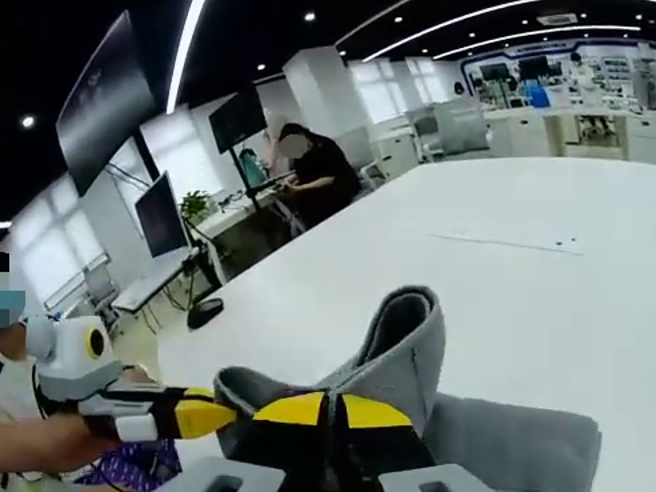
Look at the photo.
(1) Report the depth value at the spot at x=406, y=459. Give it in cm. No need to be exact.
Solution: The spot at x=406, y=459 sits about 6 cm away.
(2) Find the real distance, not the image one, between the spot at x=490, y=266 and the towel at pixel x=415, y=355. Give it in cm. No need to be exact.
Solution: Roughly 32 cm in a straight line.
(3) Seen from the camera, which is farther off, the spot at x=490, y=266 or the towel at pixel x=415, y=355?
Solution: It would be the spot at x=490, y=266.
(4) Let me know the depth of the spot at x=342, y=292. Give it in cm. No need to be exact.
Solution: Around 48 cm.
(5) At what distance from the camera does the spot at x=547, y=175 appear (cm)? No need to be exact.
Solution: Depth: 58 cm.
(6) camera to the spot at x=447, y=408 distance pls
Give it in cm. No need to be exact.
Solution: The camera is 20 cm from the spot at x=447, y=408.
